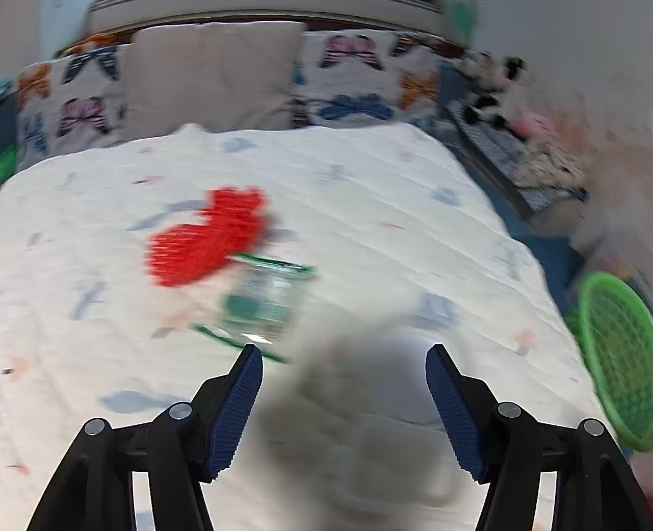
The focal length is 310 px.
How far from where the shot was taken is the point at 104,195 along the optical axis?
309 mm

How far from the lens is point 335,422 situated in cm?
19.1

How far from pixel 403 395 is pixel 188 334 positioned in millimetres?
166

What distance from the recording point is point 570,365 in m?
0.232

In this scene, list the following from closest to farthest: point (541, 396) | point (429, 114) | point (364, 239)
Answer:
point (541, 396)
point (364, 239)
point (429, 114)

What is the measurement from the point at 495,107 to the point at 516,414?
1.288 m

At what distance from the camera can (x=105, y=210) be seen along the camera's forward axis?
0.962ft

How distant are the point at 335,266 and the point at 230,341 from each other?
0.115 meters

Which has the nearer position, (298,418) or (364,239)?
(298,418)

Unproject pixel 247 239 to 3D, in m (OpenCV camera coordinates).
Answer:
(-0.064, -0.021, 0.250)

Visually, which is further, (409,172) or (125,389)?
(409,172)

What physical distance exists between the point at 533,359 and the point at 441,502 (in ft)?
0.515

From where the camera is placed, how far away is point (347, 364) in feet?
0.724

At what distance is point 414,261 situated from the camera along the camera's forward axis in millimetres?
298

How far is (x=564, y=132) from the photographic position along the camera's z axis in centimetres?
86.0

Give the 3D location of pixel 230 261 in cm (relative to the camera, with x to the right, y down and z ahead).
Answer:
(-8.3, -0.4, 26.4)

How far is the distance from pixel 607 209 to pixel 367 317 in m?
1.069

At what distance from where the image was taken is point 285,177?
0.362 metres

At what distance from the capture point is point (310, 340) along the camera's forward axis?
0.230m

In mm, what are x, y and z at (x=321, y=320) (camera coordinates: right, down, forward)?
(-4, 43, 243)

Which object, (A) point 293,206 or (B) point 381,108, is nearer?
(A) point 293,206

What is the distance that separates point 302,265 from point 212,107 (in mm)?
822

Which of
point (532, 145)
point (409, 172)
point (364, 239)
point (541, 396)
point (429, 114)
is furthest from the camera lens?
point (429, 114)
